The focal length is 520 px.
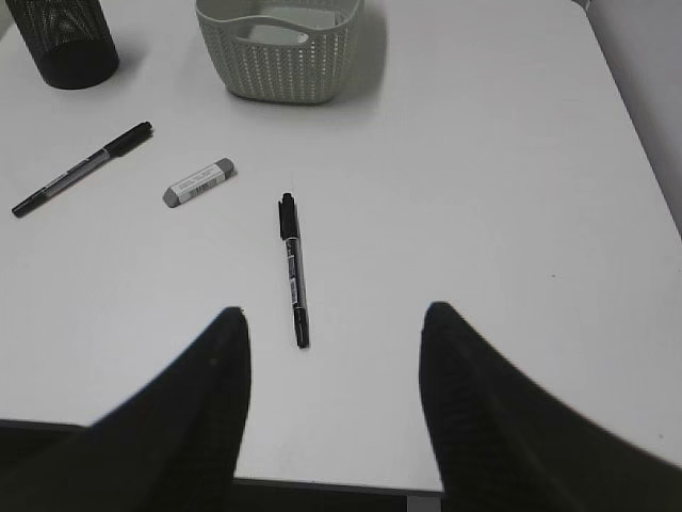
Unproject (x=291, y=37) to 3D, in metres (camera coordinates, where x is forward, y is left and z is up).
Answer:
(0.588, 0.058, 0.222)

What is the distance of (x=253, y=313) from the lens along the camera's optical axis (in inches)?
14.93

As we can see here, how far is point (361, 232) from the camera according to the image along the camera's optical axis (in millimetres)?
428

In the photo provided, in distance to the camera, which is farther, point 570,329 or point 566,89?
point 566,89

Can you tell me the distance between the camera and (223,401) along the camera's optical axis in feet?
0.32

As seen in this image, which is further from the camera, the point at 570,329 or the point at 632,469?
the point at 570,329

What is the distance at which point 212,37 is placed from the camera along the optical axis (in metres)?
0.47

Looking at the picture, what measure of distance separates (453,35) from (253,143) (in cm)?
28.2

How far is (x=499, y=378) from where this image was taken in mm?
86

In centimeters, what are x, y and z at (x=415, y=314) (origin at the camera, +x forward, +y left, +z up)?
(38.2, -5.2, -5.7)

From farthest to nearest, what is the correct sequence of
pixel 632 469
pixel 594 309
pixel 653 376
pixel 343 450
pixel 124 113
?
pixel 124 113, pixel 594 309, pixel 653 376, pixel 343 450, pixel 632 469

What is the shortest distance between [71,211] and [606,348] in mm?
425

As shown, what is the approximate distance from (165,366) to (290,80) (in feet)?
0.93

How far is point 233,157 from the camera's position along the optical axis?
47.8cm

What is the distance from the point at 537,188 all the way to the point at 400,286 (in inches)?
6.52

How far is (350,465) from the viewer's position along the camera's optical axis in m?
0.32

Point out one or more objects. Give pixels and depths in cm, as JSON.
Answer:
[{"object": "pen holder", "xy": [64, 44], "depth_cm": 49.7}, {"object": "basket", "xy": [279, 64], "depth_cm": 47.8}, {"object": "eraser", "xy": [199, 181], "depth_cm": 44.3}]

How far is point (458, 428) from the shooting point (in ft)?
0.31
